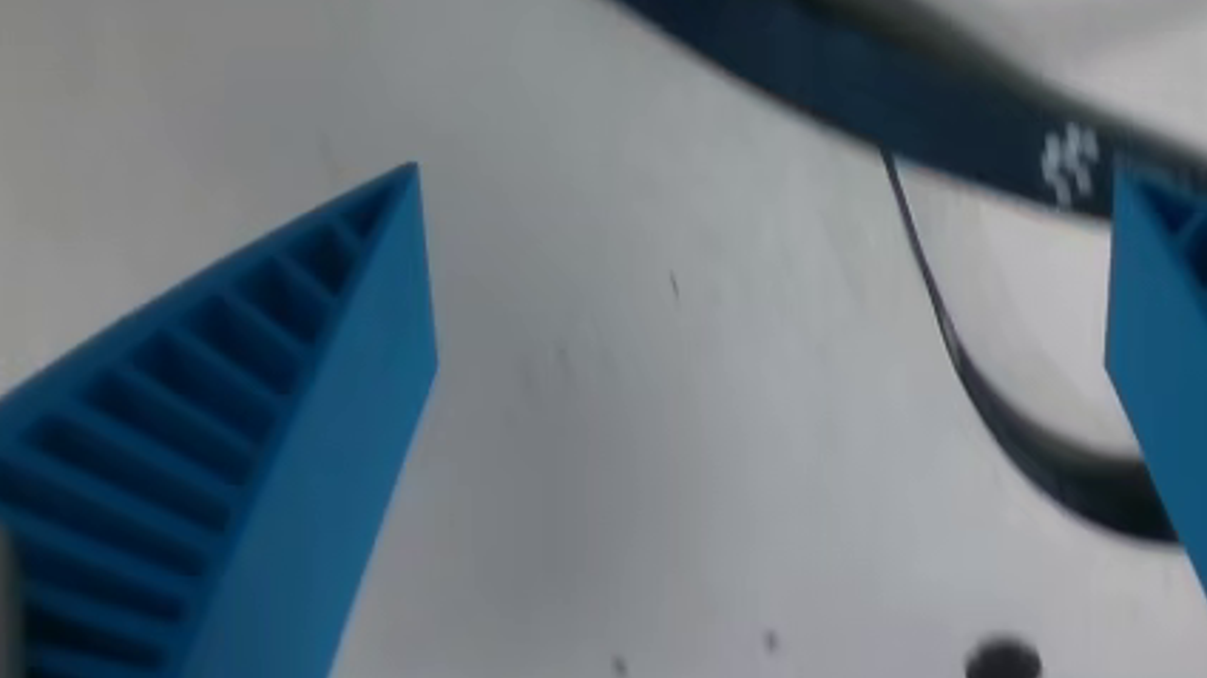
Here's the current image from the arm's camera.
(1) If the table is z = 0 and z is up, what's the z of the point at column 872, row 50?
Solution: 0.6 inches
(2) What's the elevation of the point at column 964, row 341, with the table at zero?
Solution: 0.0 inches
